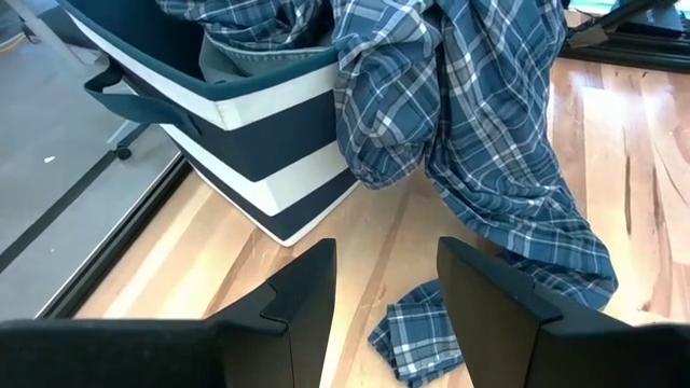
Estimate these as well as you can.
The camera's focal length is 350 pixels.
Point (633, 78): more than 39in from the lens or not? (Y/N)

N.

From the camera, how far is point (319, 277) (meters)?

About 0.080m.

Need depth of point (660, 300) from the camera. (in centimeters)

About 39.6cm.

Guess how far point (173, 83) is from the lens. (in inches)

About 9.4in.

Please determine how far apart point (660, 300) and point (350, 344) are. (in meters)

About 0.358m.

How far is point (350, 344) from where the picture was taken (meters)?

About 0.390m.

